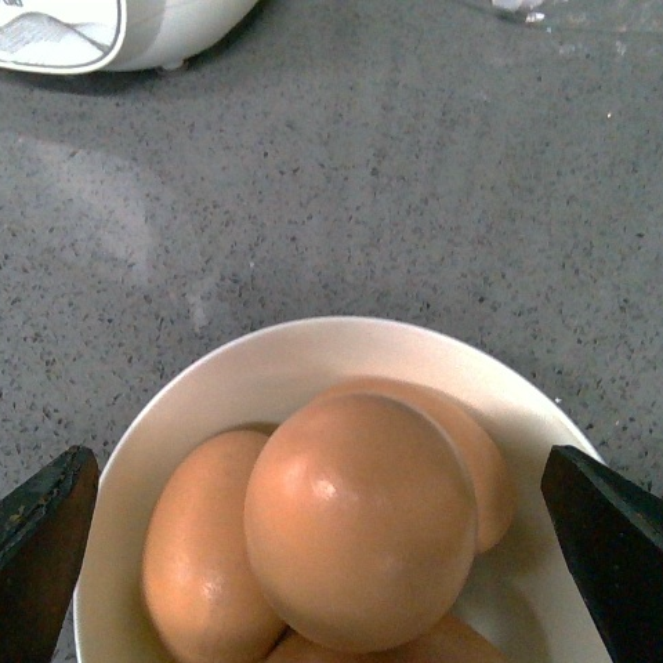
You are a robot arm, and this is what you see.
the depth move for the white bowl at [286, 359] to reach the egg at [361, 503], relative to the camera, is closer
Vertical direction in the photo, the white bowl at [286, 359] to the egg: down.
